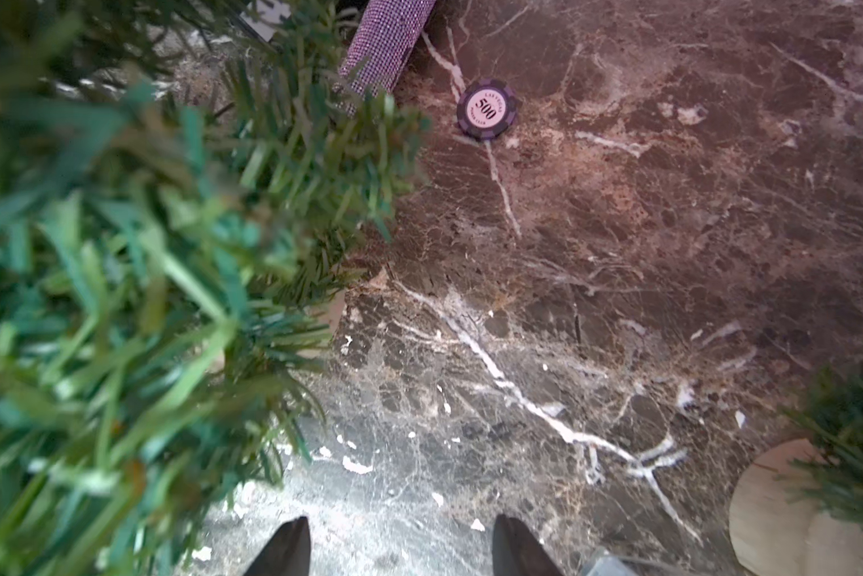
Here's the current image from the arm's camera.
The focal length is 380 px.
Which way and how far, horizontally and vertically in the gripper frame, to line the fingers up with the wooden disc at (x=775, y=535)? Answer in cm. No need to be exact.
right 19 / down 8
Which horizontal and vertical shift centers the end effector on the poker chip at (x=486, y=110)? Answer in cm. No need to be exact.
right 6 / up 9
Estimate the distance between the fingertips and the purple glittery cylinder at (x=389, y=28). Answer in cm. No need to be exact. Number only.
29
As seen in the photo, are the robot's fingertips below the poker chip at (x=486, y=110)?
yes
